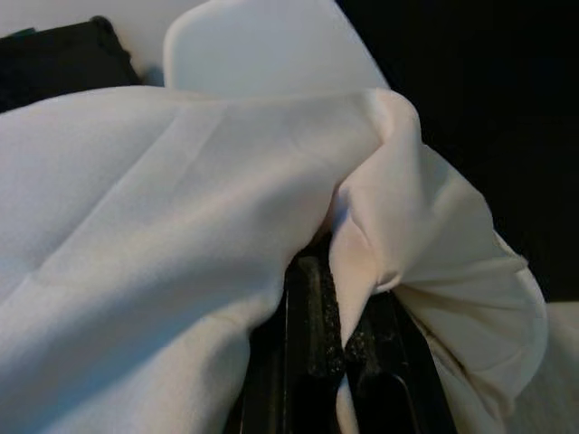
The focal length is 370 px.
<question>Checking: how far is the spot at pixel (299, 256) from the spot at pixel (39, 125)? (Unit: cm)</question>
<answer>Close to 6.9 centimeters.</answer>
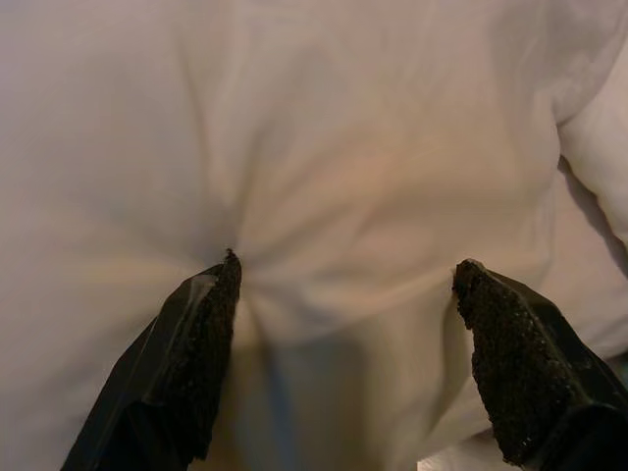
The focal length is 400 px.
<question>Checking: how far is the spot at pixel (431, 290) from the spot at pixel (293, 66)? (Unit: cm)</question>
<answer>Close to 7.2 centimeters.</answer>
